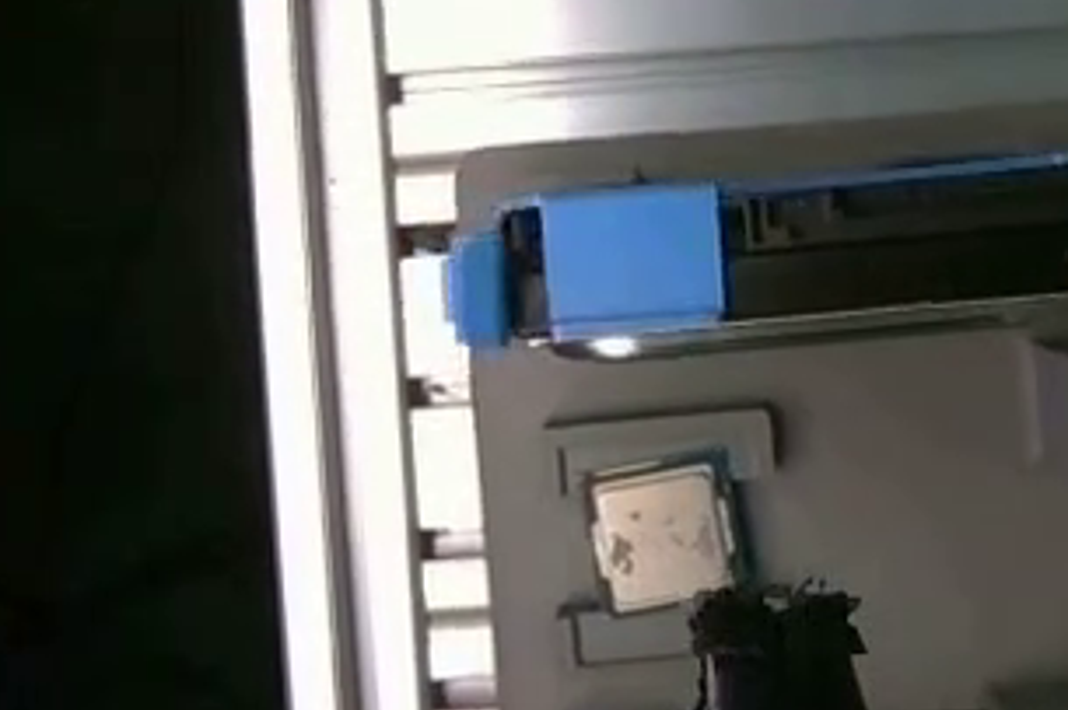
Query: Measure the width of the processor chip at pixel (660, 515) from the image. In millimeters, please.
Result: 35 millimeters.
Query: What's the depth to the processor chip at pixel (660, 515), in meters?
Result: 0.341 meters.
